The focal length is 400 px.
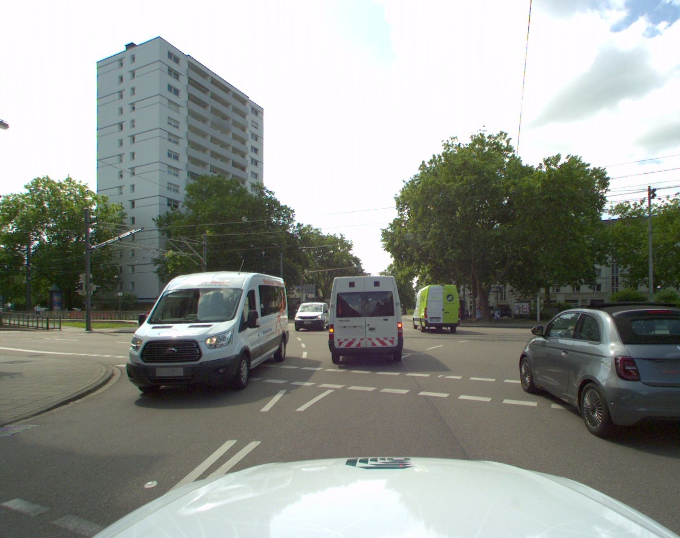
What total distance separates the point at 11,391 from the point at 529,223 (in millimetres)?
38197

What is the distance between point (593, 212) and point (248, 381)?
119 feet

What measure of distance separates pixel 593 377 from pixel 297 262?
59688 mm

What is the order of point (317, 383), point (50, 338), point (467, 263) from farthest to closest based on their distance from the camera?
point (467, 263) → point (50, 338) → point (317, 383)

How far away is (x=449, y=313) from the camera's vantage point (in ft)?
67.4

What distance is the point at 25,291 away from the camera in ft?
204

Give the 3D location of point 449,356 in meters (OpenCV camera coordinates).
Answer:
(3.27, 2.55, 11.32)

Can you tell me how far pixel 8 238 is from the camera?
206 feet

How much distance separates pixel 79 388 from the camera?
7958mm

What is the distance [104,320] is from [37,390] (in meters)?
41.1

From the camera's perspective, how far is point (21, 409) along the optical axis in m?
6.63

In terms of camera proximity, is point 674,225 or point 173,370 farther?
point 674,225

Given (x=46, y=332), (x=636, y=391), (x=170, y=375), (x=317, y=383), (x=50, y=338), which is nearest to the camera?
(x=636, y=391)

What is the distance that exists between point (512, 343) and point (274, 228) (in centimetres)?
5166

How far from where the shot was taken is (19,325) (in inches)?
1197

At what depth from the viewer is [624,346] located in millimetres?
4055

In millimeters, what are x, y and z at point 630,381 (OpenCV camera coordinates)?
(3031, 1146, 3793)

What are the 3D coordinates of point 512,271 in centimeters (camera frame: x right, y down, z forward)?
(2104, 26, 4668)

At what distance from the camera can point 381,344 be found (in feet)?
32.7

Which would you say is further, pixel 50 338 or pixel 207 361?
pixel 50 338

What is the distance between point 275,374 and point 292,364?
5.22 ft

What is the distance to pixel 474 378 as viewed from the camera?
25.4ft

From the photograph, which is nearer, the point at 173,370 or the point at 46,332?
the point at 173,370
